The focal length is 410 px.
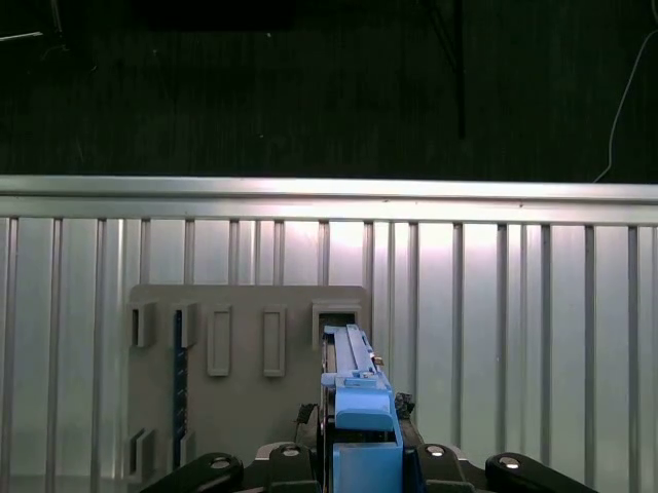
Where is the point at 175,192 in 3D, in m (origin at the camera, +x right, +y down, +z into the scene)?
(-0.136, -0.052, 0.358)

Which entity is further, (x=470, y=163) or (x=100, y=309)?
(x=470, y=163)

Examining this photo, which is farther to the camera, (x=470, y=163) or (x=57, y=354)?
(x=470, y=163)

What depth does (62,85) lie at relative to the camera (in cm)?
118.5

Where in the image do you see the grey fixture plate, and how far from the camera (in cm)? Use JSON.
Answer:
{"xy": [248, 412], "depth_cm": 34.5}

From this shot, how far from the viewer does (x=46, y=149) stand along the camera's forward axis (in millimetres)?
1184

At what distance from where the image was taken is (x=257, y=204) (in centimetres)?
35.9

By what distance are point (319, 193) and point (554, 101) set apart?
112.7 centimetres

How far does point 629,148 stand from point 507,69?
42.9 centimetres

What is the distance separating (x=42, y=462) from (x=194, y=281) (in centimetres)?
20.8

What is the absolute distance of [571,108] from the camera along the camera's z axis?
1.18 metres

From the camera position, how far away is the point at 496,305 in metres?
0.36

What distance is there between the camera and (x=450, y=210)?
0.36m

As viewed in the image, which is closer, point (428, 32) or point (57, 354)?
point (57, 354)

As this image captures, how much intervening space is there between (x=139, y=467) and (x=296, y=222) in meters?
0.24

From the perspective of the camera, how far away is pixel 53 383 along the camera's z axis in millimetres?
355

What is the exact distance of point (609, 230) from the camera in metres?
0.36

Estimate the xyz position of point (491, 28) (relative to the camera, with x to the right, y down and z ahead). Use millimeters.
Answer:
(477, -654, 1180)
